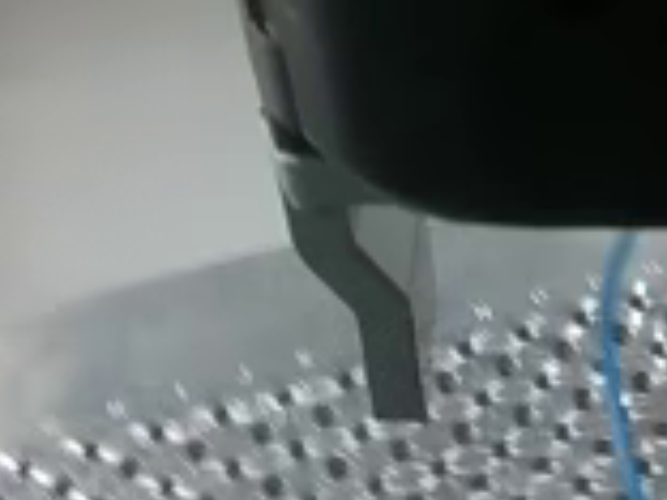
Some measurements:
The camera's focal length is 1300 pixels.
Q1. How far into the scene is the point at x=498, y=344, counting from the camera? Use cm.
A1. 42.1

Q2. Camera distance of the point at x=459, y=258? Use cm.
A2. 44.6

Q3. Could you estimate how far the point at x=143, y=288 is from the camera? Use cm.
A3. 45.6

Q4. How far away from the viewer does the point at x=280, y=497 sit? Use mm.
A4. 398

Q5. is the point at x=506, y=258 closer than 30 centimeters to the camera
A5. No.

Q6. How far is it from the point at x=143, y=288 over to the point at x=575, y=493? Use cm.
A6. 16.4

